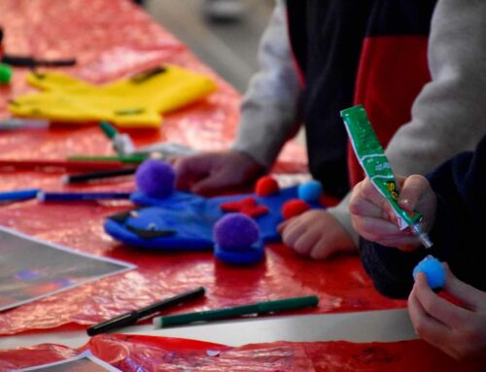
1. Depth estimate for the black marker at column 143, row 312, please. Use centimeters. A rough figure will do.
128 centimeters
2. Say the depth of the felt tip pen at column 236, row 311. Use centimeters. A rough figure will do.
129 centimeters
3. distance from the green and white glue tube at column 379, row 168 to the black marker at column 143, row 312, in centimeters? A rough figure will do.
27 centimeters
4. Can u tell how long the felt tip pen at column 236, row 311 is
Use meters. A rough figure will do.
0.15 meters
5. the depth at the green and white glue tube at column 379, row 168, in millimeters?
1135 millimeters
